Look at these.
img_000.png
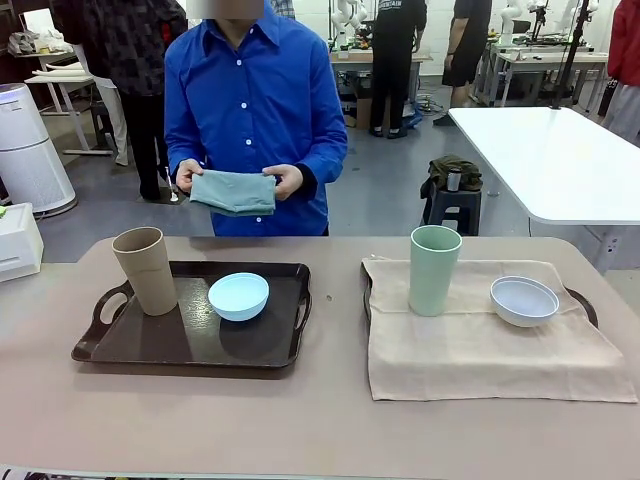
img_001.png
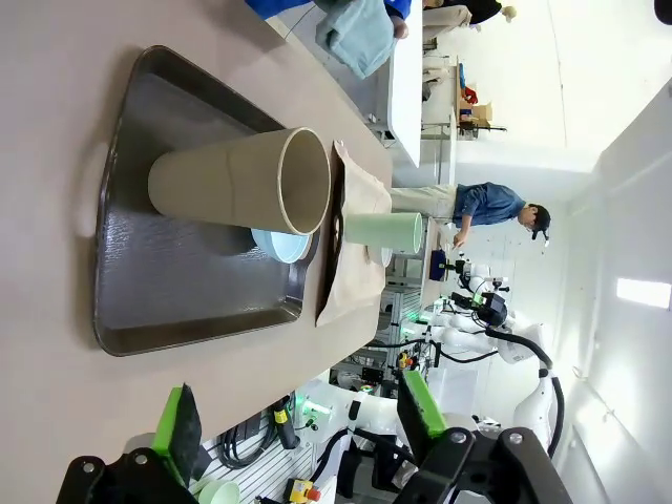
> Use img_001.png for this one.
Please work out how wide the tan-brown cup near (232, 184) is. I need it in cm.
7.1
